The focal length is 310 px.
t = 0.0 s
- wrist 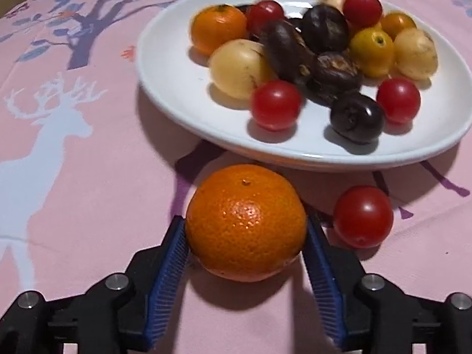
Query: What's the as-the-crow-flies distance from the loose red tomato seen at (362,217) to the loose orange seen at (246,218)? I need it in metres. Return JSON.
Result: {"value_m": 0.058}
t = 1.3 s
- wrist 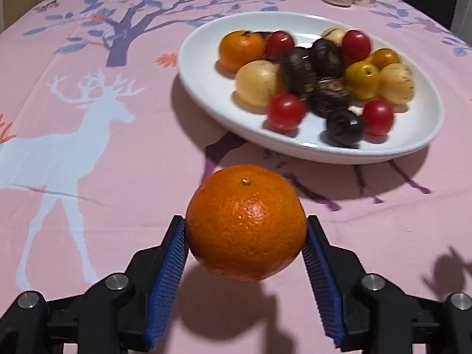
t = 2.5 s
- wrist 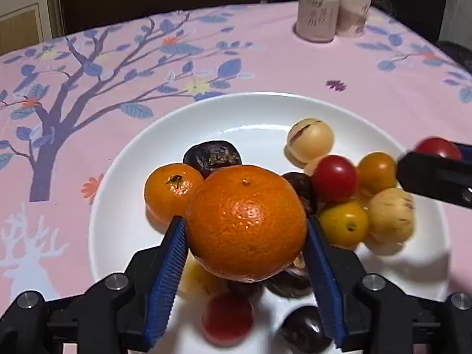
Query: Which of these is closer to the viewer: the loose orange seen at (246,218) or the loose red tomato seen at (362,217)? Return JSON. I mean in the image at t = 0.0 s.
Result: {"value": "loose orange"}
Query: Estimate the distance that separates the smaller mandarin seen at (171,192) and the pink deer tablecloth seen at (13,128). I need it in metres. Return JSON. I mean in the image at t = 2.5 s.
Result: {"value_m": 0.264}
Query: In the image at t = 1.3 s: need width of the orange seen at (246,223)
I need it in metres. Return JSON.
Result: {"value_m": 0.043}
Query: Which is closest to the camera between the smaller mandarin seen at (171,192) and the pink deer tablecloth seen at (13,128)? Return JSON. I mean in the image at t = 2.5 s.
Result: {"value": "smaller mandarin"}
